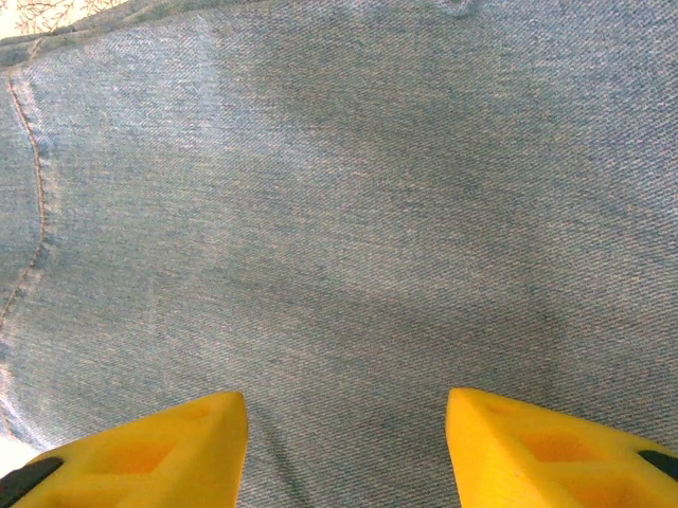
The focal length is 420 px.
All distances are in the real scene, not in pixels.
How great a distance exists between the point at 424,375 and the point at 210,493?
0.058 metres

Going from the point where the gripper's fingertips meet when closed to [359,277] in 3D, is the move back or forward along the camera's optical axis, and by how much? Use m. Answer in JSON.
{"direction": "forward", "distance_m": 0.025}

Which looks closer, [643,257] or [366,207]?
[643,257]

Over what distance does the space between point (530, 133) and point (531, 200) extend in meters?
0.017

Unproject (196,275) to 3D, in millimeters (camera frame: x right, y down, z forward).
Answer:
(-52, 8, 147)

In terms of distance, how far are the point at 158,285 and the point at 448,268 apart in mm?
107

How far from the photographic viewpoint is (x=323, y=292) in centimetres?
12.3

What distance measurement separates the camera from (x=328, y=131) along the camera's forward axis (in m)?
0.124

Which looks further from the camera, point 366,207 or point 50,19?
point 50,19

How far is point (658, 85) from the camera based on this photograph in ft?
0.306

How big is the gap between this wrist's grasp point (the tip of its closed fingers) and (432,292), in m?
0.038

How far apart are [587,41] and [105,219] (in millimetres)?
176

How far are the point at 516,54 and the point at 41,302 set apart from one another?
0.662ft

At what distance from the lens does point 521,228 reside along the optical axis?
103 millimetres

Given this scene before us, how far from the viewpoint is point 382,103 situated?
119mm

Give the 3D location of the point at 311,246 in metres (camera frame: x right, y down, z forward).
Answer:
(-0.009, -0.002, 0.127)

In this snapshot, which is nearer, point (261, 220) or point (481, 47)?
point (481, 47)

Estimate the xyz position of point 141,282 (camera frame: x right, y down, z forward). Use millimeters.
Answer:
(-77, 11, 158)

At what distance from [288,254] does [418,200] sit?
0.044m

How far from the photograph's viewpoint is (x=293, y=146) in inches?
5.08

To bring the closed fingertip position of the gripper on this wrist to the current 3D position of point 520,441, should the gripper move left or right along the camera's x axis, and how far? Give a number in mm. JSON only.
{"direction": "right", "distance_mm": 28}

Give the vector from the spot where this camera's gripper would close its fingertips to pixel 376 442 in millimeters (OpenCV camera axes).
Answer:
(8, 16, 18)

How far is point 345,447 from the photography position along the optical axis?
0.373ft

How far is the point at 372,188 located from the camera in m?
0.119

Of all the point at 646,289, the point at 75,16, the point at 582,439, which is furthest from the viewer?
the point at 75,16

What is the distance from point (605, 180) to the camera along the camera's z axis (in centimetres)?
9.7

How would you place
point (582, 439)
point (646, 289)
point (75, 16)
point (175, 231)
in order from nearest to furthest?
point (582, 439)
point (646, 289)
point (175, 231)
point (75, 16)
